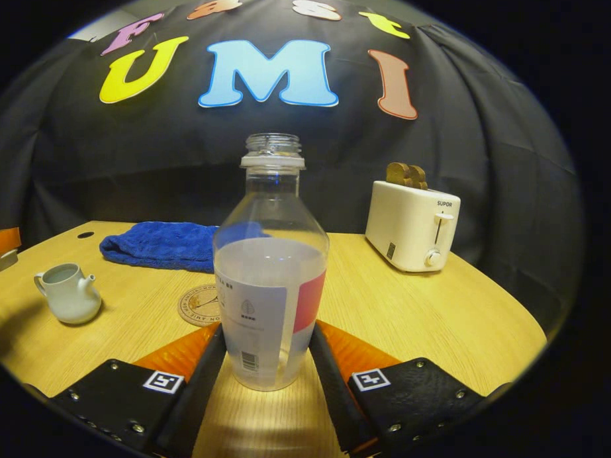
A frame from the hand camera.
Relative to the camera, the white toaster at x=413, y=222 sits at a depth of 327 mm.
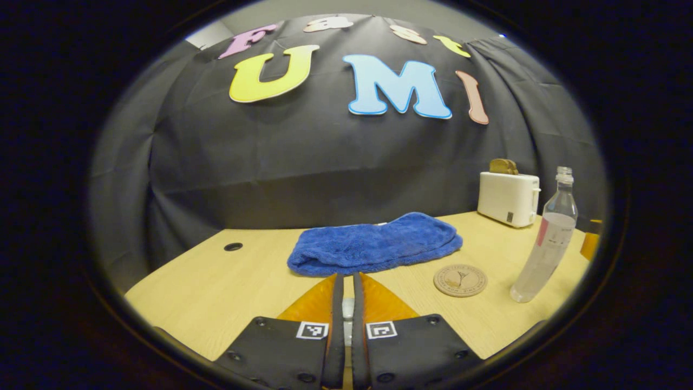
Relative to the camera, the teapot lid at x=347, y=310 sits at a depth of 84 mm.
